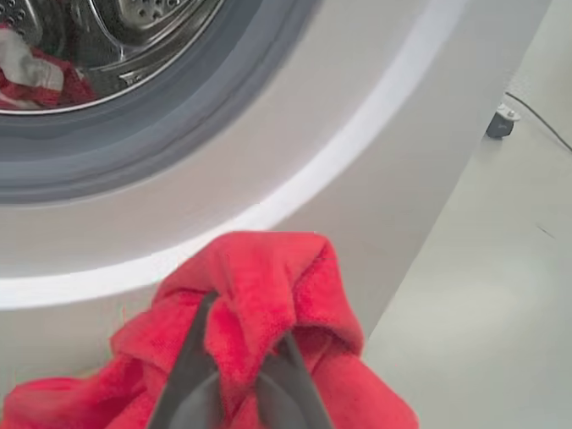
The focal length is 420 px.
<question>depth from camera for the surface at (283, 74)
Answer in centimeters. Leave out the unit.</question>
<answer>22.2</answer>
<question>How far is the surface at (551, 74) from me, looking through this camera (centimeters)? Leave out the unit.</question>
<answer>129.5</answer>
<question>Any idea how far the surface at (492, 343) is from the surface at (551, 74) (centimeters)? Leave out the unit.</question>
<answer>105.9</answer>
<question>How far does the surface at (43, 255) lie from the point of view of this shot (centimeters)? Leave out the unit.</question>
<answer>24.5</answer>
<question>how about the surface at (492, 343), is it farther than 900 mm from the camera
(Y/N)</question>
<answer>N</answer>
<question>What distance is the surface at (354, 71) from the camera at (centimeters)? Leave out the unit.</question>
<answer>23.4</answer>
